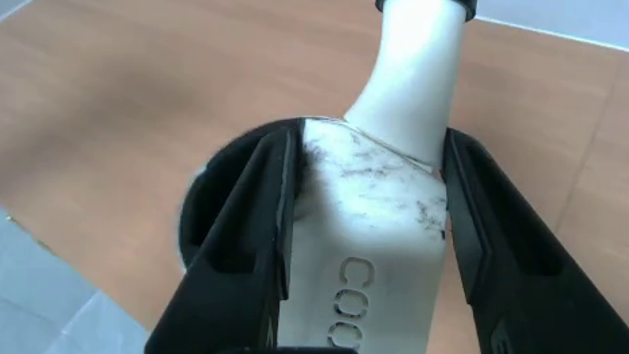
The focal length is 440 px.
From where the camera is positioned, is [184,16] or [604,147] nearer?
[604,147]

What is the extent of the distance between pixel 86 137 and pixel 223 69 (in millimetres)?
231

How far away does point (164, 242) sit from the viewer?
52.7 centimetres

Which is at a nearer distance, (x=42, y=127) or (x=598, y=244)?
(x=598, y=244)

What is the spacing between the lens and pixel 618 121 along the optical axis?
0.489m

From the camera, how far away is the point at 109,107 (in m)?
0.716

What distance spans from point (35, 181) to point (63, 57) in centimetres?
32.0

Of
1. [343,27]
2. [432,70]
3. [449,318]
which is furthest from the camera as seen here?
[343,27]

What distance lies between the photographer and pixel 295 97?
0.632 meters

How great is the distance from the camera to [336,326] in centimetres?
12.9

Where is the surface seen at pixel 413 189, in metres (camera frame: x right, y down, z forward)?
(0.028, 0.003, 0.123)

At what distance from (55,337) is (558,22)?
5.217ft

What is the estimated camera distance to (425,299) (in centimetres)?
12.6

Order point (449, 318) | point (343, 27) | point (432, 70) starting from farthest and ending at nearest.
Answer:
point (343, 27) > point (449, 318) > point (432, 70)

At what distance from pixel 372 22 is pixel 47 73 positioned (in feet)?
2.001

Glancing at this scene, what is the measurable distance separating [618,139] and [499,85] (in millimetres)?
152

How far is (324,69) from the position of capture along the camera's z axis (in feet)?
2.134

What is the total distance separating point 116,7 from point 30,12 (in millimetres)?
224

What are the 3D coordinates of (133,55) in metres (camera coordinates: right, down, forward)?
(-0.325, -0.219, 0.795)

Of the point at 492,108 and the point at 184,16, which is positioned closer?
the point at 492,108

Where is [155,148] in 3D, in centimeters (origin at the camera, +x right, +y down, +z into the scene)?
(-22.4, -4.1, 63.1)

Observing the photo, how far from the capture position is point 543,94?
53.0cm

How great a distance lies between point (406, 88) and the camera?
4.80 inches
